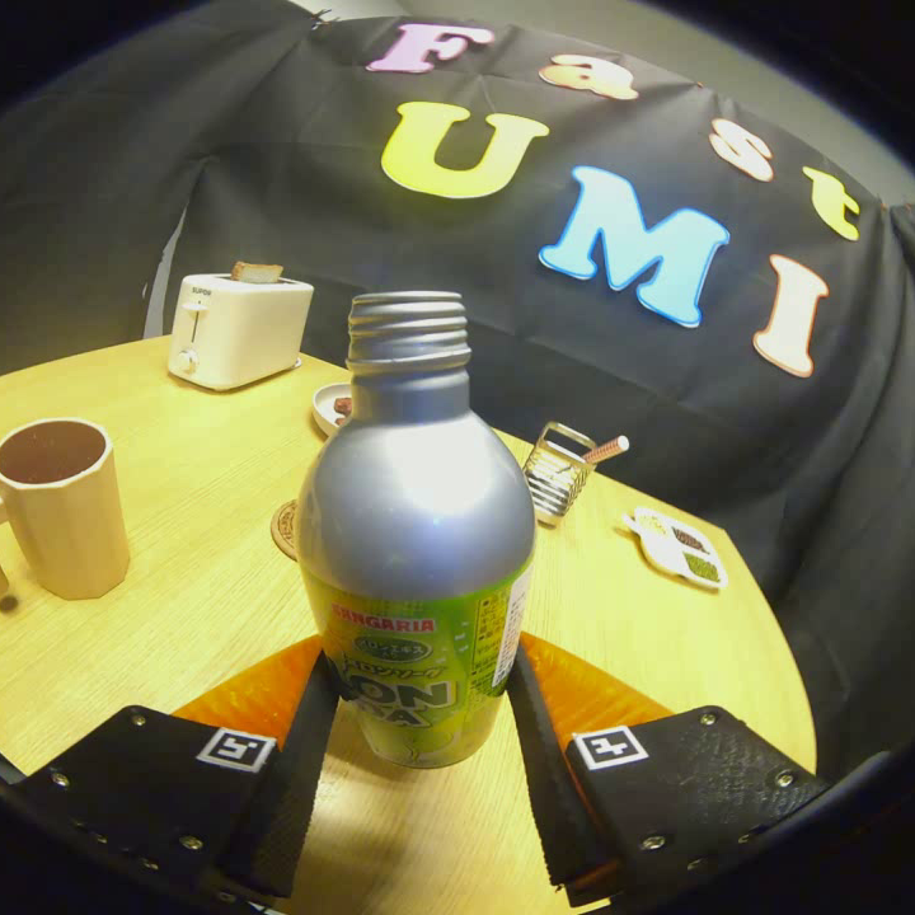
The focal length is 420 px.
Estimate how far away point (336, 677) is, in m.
0.115
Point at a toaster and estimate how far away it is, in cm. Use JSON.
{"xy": [237, 329], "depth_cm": 46.0}
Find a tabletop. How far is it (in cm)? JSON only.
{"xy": [197, 636], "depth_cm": 20.6}
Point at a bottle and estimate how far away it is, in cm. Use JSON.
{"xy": [416, 535], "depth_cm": 8.0}
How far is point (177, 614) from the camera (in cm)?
21.5
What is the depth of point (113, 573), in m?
0.206
